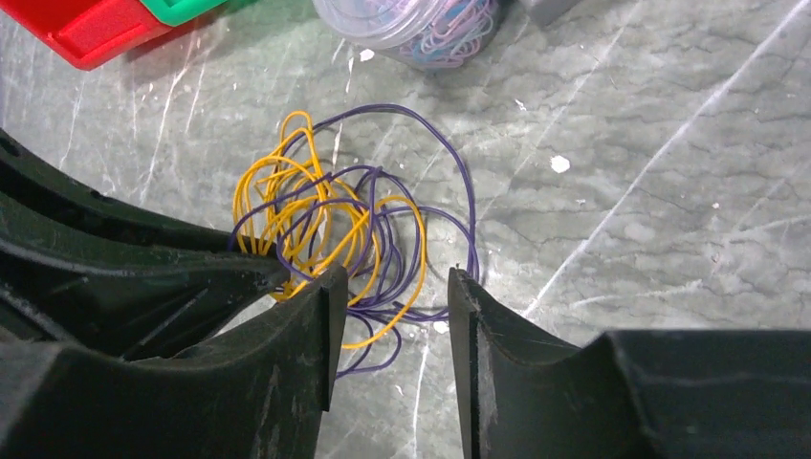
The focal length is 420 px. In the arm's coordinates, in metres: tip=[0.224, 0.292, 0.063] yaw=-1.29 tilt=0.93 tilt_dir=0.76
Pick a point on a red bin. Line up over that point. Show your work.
Red bin: pixel (88, 29)
Spot straight below the gripper: (461, 259)
Error right in the picture ~ -0.250 m
Error up in the picture ~ 0.140 m
Picture right, in the arm's axes = (cos(yaw), sin(yaw)) = (cos(-1.29), sin(-1.29)) = (0.277, -0.961)
Picture up, in the arm's axes = (-sin(yaw), cos(yaw)) = (0.961, 0.277)
Move = error right * picture right + error up * picture up = -0.250 * (0.277, -0.961) + 0.140 * (0.961, 0.277) = (0.065, 0.279) m
New position = tip + move = (0.224, 0.292) + (0.065, 0.279) = (0.289, 0.571) m
Length of the move = sqrt(0.065**2 + 0.279**2) = 0.286 m
Lined up already (within 0.02 m)? 0.286 >= 0.02, so no
